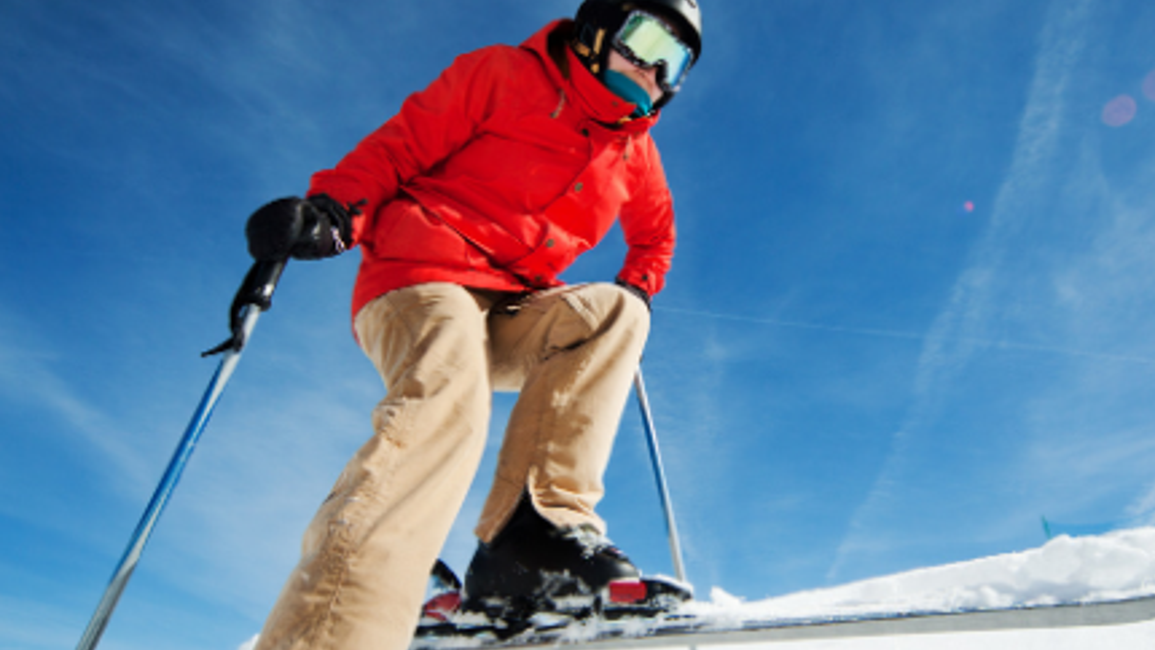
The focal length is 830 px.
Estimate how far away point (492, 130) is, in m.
1.477
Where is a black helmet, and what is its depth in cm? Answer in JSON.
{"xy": [629, 1], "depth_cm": 158.0}
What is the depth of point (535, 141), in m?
1.501
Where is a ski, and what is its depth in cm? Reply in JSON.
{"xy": [823, 624], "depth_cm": 113.4}
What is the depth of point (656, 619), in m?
1.237
